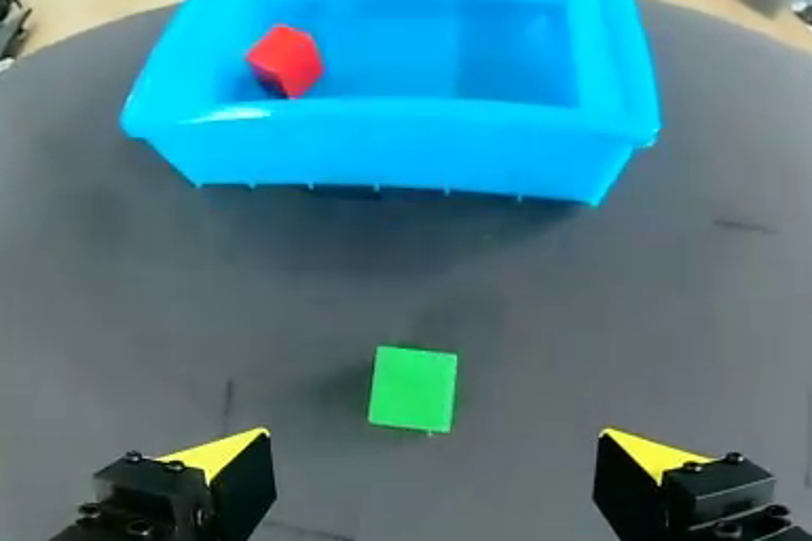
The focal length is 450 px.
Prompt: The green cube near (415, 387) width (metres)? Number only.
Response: 0.030

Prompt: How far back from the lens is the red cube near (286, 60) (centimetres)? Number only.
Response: 20.6

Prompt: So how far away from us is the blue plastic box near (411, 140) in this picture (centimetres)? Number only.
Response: 16.9

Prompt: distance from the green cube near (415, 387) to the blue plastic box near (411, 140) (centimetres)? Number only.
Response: 9.5

